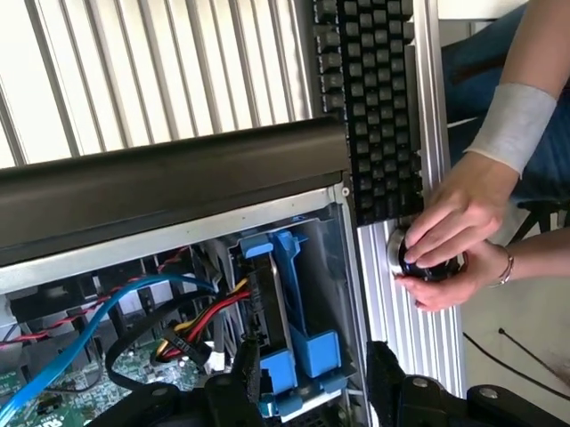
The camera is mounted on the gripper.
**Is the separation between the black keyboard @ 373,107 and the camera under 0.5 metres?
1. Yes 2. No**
1. Yes

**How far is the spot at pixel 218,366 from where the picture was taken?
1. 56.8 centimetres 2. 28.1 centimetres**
2. 28.1 centimetres

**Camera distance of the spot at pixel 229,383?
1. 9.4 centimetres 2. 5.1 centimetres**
1. 9.4 centimetres

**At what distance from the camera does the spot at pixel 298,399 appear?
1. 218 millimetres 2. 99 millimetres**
1. 218 millimetres

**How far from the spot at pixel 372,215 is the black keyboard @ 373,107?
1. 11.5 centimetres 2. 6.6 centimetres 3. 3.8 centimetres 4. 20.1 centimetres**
1. 11.5 centimetres

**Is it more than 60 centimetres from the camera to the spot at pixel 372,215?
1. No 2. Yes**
1. No

